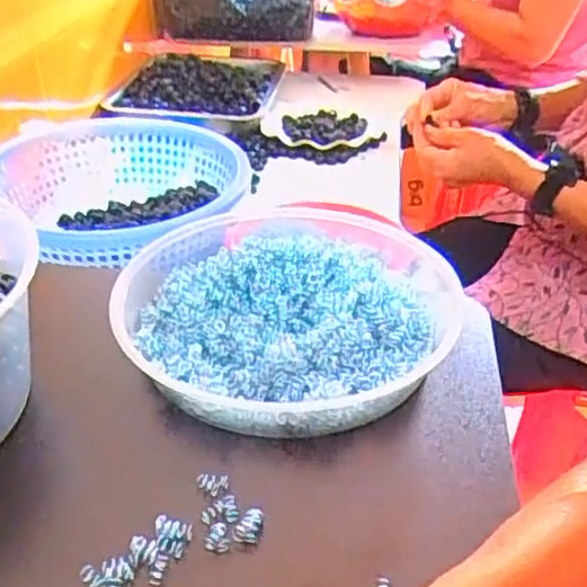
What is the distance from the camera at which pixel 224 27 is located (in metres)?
1.26

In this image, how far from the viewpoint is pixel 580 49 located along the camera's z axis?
1342 millimetres

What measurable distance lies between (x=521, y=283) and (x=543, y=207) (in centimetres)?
10.6

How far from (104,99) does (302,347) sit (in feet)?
2.42

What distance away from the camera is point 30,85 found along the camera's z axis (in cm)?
89.2

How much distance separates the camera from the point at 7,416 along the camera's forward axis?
402 millimetres

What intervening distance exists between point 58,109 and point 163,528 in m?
0.72

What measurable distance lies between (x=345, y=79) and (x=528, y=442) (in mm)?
685

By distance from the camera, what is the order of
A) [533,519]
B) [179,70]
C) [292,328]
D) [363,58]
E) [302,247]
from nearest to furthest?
1. [533,519]
2. [292,328]
3. [302,247]
4. [179,70]
5. [363,58]

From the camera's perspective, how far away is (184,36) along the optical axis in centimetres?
127.6

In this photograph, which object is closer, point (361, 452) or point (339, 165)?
point (361, 452)

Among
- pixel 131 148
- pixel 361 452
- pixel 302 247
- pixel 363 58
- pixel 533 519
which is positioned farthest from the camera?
pixel 363 58

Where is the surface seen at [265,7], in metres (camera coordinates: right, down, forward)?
(-0.048, -0.484, 1.193)

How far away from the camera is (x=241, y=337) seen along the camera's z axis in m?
0.46

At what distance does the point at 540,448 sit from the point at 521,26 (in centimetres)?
74.6

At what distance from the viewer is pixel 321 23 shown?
1.23 metres

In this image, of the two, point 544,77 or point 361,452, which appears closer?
point 361,452

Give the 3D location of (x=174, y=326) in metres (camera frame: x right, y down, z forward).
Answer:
(-0.080, 0.022, 0.469)

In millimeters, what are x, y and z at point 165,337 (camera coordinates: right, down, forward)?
(-84, 29, 457)

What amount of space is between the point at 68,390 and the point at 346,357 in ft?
0.59

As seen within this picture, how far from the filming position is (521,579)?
27.1 centimetres

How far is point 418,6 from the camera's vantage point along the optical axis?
1.16m

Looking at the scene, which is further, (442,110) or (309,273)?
(442,110)
